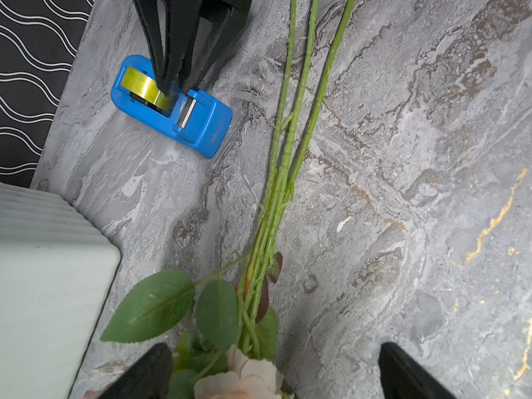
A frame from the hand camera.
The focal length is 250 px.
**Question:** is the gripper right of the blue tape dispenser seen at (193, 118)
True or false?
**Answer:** True.

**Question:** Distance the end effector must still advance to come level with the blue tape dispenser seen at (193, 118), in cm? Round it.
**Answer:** 15

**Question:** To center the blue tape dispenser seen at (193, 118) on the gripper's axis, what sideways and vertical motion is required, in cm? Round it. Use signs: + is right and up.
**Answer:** (-7, 6)

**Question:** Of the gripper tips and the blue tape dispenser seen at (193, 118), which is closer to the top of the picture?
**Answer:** The blue tape dispenser seen at (193, 118).

